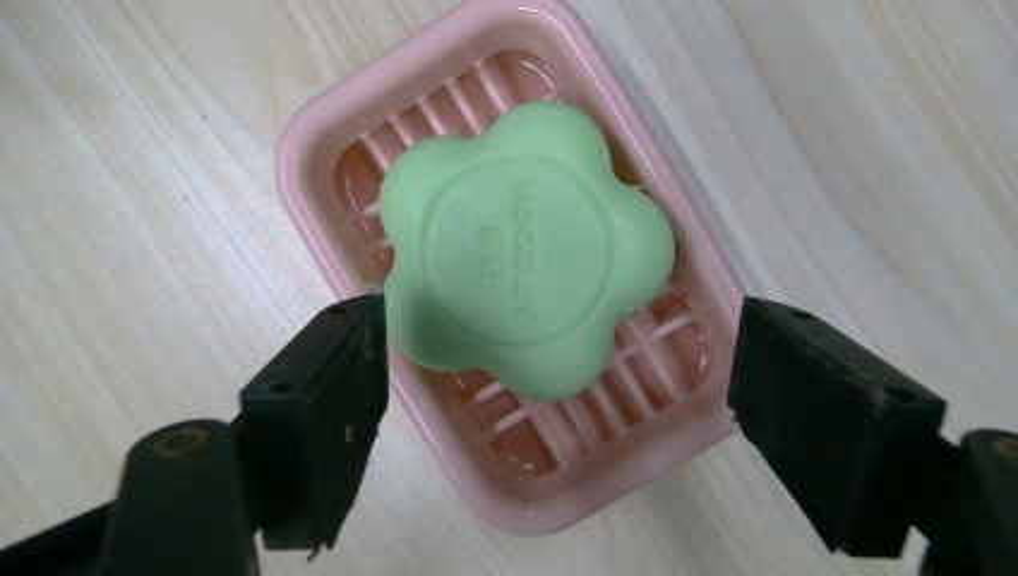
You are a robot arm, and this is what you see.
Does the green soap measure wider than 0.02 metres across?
Yes
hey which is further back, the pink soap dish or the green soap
The pink soap dish
